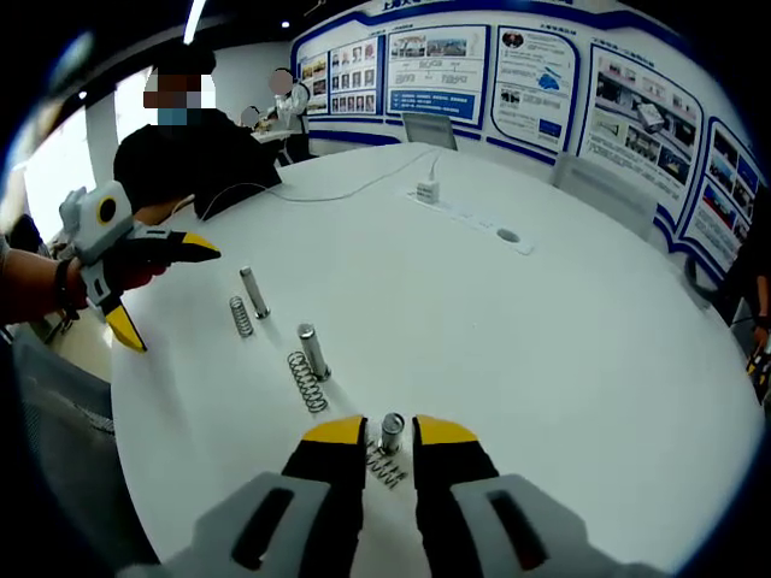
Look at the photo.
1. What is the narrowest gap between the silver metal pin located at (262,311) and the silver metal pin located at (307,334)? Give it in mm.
86 mm
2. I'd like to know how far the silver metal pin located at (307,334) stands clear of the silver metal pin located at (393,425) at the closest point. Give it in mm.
68 mm
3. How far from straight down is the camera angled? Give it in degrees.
48 deg
